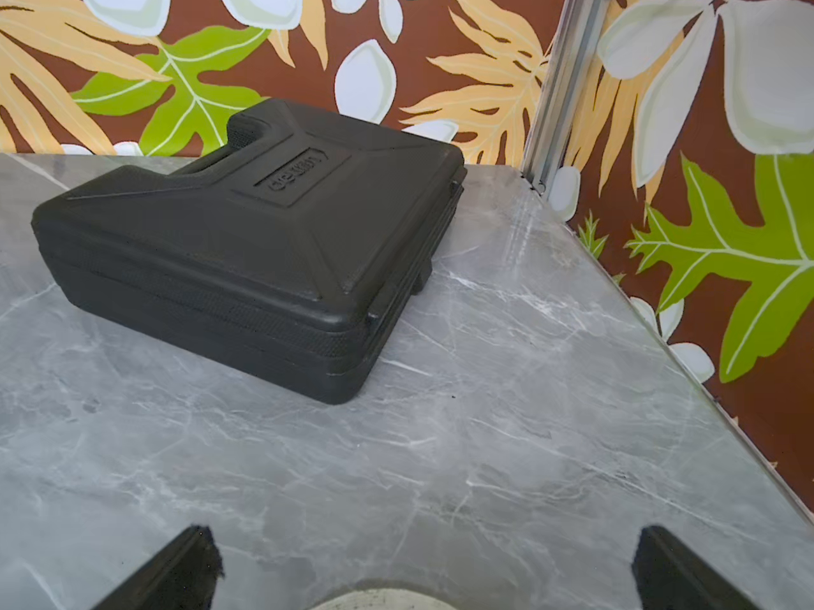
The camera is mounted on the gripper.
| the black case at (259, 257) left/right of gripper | left |
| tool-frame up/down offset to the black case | up by 1.1 cm |
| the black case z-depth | 21.7 cm |
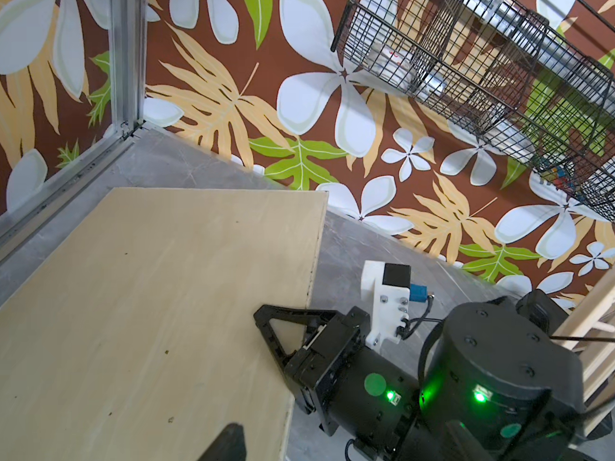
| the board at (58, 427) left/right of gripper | left |
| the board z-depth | 24.7 cm |
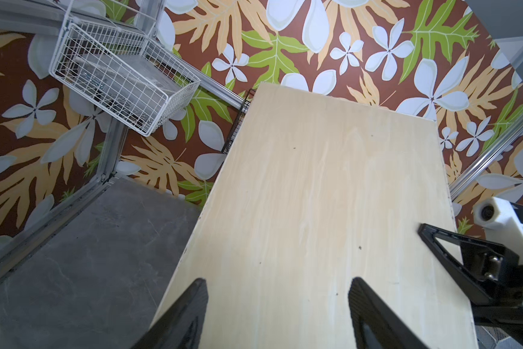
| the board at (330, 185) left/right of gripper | right |
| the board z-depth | 25.8 cm |
